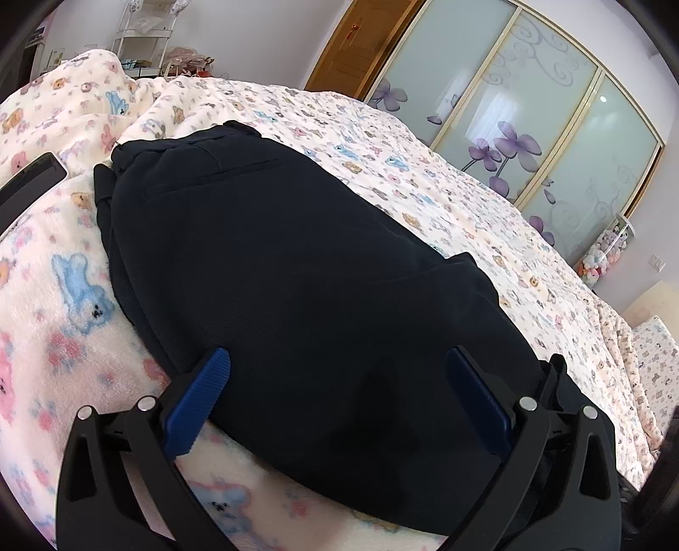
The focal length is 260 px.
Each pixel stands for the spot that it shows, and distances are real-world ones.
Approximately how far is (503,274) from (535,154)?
189.5 centimetres

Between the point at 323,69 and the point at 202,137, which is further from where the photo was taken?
the point at 323,69

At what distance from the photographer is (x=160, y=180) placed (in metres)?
0.136

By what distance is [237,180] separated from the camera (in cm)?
16.8

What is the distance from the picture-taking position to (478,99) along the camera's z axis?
1.467 meters

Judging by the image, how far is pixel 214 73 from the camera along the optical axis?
60.75 inches

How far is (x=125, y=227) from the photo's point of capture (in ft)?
0.350

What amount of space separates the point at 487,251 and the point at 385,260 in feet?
1.072

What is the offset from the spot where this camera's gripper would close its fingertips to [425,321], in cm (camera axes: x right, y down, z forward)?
(5.5, -0.7, 2.6)

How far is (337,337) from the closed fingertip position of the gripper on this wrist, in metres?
0.004

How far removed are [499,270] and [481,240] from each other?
73 millimetres

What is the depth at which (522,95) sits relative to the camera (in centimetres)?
125.5

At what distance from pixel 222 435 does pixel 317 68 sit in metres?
3.452

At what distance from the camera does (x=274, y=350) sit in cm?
11.4

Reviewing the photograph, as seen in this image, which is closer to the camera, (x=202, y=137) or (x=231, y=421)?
(x=231, y=421)

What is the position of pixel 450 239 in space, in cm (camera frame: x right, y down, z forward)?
(16.6, -5.7, 36.1)

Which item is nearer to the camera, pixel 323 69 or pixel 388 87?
pixel 388 87

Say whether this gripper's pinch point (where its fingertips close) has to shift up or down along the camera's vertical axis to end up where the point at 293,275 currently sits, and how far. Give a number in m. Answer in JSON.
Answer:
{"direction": "up", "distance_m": 0.036}

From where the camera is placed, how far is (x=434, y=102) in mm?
1661

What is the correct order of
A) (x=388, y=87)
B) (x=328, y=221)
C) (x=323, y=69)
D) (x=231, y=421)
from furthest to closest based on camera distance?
(x=323, y=69) → (x=388, y=87) → (x=328, y=221) → (x=231, y=421)

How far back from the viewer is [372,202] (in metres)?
0.320

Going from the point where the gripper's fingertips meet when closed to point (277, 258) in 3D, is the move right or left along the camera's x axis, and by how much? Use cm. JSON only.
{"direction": "left", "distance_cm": 3.4}

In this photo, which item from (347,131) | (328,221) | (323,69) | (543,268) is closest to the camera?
(328,221)

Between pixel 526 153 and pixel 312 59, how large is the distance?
8.510ft

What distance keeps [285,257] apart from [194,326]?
6.4 cm

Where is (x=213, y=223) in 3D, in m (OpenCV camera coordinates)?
(-0.073, -0.031, 0.137)

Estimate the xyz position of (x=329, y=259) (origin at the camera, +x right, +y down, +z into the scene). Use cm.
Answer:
(-0.6, -1.1, 15.9)
